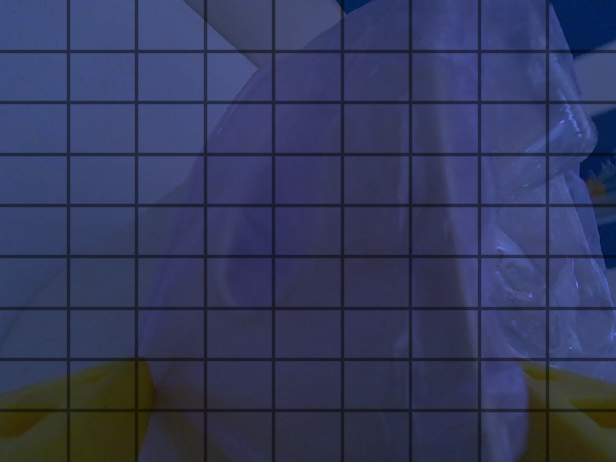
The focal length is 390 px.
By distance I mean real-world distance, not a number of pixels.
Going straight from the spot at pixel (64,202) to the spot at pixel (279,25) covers 13.9 inches.
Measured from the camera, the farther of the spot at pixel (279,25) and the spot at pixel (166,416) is the spot at pixel (279,25).
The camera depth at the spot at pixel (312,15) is 19.3 inches.
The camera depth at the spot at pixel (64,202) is 11.7 inches.
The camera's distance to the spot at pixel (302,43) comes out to 20.7 inches.
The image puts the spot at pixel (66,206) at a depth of 11.7 inches.
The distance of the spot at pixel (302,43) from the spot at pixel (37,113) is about 13.6 inches.
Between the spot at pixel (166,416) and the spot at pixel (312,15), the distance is 20.2 inches.
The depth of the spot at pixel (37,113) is 11.7 inches.
